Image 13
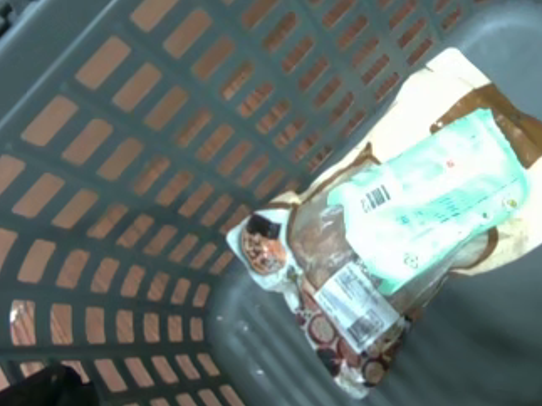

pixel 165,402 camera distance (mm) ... 333
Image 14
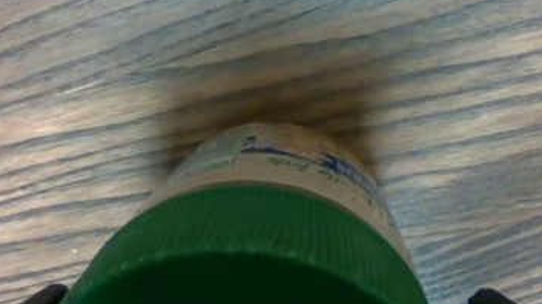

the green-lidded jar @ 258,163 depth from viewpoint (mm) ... 95
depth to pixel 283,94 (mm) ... 144
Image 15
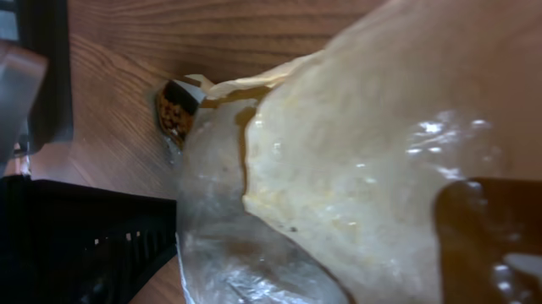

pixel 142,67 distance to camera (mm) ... 211
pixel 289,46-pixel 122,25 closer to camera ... pixel 289,46
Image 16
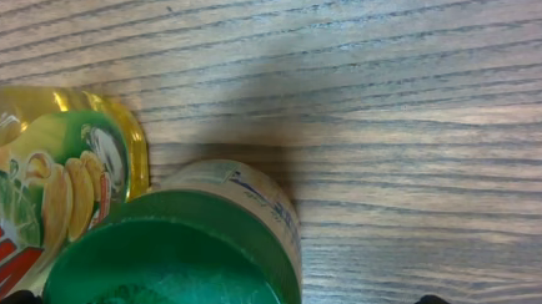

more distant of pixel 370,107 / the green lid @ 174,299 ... pixel 370,107
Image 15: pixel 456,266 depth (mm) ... 87
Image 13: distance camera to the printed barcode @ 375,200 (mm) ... 342
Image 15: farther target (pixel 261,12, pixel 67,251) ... pixel 261,12
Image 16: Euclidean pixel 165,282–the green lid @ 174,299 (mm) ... 5
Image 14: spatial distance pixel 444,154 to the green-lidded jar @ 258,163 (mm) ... 73
